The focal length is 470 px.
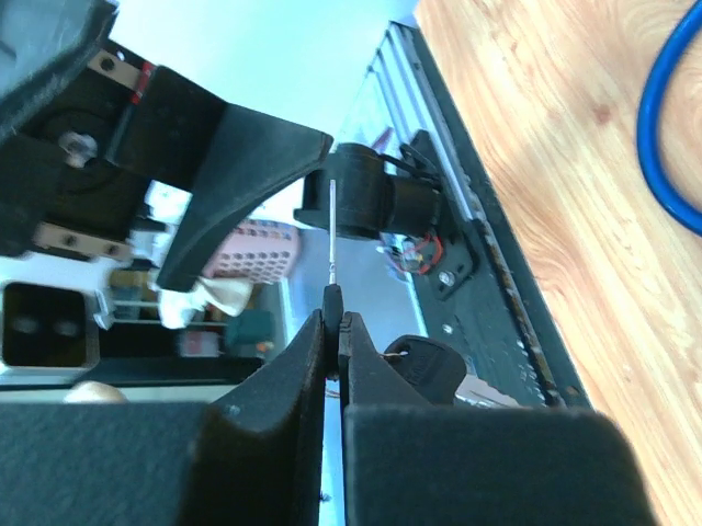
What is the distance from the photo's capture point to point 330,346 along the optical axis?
0.115 m

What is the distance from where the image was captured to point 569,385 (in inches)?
14.01

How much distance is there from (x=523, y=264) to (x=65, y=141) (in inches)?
13.41

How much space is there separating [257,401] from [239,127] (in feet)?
0.559

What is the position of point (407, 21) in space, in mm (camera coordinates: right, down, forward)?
(78, -334, 645)

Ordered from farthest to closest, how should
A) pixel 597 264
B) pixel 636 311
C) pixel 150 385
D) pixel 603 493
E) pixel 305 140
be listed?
pixel 150 385
pixel 597 264
pixel 636 311
pixel 305 140
pixel 603 493

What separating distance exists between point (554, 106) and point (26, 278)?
0.376 metres

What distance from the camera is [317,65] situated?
69.8 centimetres

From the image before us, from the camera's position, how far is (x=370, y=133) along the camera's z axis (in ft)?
2.286

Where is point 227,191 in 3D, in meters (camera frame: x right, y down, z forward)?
(-0.056, -0.033, 0.216)

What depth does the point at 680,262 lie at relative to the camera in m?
0.278

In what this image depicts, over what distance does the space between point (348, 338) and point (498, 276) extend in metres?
0.338

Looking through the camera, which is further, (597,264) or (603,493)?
(597,264)

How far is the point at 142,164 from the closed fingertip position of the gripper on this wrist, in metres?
0.130

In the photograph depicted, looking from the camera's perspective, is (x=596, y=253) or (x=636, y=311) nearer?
(x=636, y=311)

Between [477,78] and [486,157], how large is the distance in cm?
8.8

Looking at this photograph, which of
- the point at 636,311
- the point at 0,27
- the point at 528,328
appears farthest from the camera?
the point at 528,328

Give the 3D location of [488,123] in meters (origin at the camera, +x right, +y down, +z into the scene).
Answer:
(0.133, -0.135, 0.453)

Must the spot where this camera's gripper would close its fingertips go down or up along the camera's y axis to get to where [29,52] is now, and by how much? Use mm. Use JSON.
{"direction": "up", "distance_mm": 74}

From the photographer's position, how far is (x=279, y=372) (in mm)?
94

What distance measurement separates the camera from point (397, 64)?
0.635 metres

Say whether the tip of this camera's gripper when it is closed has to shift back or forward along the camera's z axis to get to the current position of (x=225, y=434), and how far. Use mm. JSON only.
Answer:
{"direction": "back", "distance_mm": 108}

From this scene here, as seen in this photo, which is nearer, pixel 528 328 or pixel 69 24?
pixel 69 24

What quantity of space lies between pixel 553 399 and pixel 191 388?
455.2 cm

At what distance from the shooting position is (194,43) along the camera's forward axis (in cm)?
63.3

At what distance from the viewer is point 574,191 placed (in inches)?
13.93

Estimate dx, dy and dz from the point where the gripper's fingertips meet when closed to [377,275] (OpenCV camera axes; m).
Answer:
(0.040, -0.002, 0.489)
